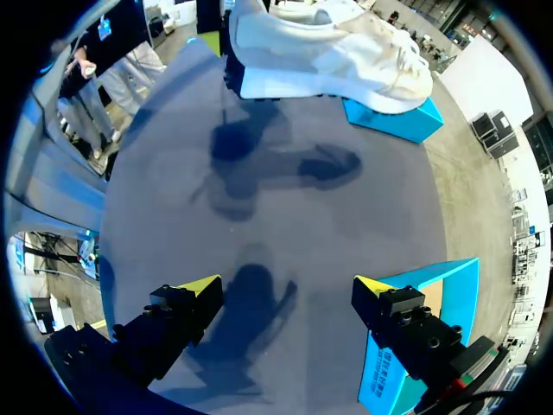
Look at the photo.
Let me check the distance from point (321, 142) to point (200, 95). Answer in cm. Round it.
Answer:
36
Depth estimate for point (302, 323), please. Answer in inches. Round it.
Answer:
12
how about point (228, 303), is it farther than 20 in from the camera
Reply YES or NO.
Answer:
NO
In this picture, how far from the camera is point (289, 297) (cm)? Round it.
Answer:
31
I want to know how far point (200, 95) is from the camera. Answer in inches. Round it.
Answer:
15
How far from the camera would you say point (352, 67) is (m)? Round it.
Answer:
0.13
